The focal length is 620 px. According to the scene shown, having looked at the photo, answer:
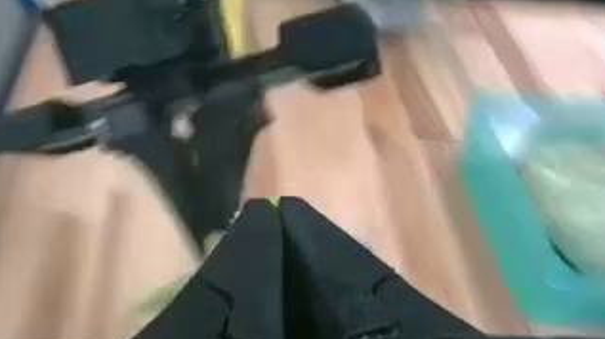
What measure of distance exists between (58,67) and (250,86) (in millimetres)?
355

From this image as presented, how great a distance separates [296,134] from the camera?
565mm

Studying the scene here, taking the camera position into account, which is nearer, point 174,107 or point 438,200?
point 174,107

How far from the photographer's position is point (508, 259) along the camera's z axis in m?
0.498

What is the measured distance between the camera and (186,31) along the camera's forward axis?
0.879ft

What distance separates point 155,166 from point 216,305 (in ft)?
0.738

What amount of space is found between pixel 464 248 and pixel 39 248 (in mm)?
321

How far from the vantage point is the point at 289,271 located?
86 millimetres

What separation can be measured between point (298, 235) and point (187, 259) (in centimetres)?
36.8

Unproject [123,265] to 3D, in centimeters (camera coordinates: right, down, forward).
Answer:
(-12.6, 6.8, 42.9)

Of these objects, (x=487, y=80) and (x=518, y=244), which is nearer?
(x=518, y=244)

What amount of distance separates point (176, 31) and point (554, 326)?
0.353 m

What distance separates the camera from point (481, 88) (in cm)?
67.2

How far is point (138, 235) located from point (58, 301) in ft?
0.249

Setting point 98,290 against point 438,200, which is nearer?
point 98,290

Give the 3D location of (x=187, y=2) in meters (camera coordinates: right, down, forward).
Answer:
(-0.050, -0.073, 0.263)

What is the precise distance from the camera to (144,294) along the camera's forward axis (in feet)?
1.368

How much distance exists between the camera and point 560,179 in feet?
1.788

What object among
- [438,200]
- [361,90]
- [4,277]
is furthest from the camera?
[361,90]

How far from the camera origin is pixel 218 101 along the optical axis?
0.922ft

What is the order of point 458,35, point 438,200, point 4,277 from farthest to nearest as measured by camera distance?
point 458,35 → point 438,200 → point 4,277

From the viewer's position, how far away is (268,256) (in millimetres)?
83

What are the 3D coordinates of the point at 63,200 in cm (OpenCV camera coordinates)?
(-18.2, 2.5, 45.7)
